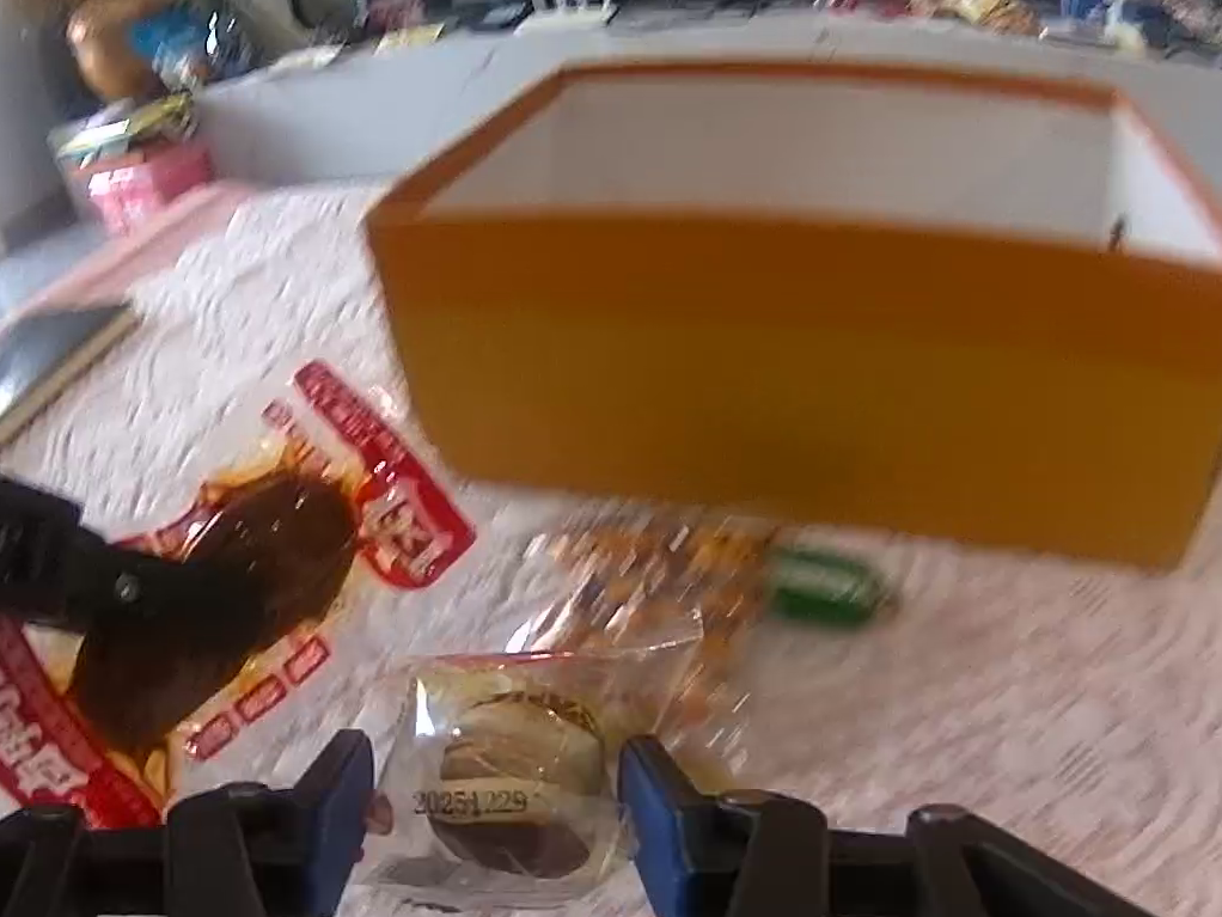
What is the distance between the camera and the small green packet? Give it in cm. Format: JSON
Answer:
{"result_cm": 26.2}
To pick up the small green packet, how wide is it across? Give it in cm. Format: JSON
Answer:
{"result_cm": 2.5}
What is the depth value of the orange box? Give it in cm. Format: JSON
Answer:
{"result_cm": 26.1}
